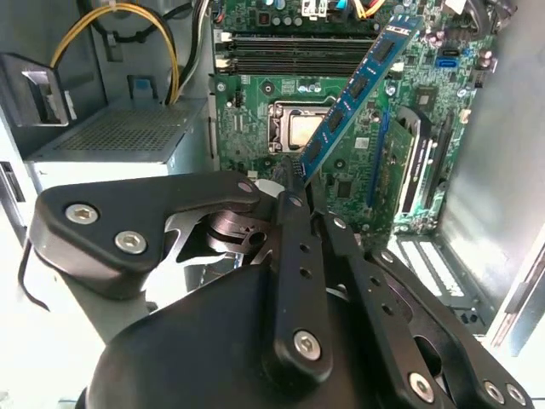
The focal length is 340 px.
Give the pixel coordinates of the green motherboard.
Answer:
[255,112]

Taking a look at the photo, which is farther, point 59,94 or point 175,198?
point 59,94

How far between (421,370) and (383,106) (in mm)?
287

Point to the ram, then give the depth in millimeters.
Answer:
(355,89), 152 millimeters

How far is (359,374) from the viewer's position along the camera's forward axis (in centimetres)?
7.2

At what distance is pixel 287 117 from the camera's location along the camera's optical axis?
1.047 feet

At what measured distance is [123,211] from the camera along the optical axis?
0.267 ft

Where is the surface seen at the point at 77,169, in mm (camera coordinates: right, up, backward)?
(-115, 19, -198)

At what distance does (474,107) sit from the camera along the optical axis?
0.316 metres

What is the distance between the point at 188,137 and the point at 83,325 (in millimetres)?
200

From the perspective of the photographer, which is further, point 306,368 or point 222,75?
point 222,75

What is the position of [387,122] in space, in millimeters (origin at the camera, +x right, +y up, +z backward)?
(109, 74, -314)

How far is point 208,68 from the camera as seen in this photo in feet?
1.020

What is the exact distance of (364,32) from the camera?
282 mm

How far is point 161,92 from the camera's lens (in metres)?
0.323

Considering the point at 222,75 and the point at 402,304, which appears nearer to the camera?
the point at 402,304

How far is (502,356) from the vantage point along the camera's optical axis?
26.2 cm

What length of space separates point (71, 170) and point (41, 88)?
0.047 m

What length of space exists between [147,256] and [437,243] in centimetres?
37.9
